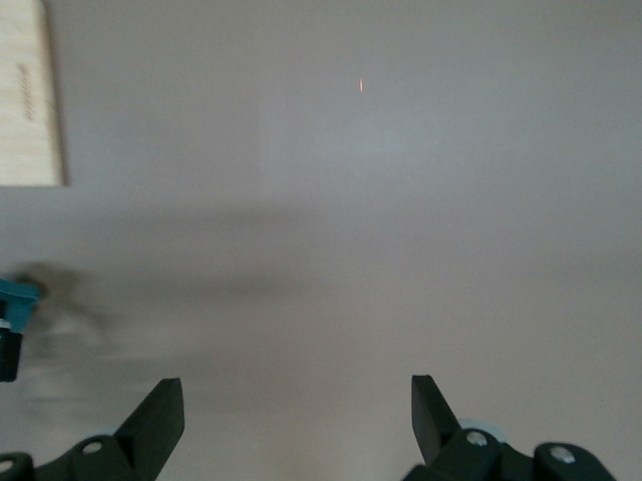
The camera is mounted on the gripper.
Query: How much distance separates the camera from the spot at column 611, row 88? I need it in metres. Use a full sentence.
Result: In this image, the depth of the spot at column 611, row 88 is roughly 0.529 metres.
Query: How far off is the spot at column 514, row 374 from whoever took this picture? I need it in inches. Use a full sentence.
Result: The spot at column 514, row 374 is at a depth of 23.5 inches.
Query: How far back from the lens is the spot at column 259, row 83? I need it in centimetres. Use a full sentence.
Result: The distance from the camera to the spot at column 259, row 83 is 52.0 centimetres.
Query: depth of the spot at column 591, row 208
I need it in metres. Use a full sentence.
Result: Along the camera's viewing axis, the spot at column 591, row 208 is 0.556 metres out.
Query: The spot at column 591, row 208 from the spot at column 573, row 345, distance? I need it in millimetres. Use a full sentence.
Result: distance from the spot at column 591, row 208 to the spot at column 573, row 345 is roughly 210 millimetres
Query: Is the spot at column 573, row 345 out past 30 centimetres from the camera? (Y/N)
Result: Y
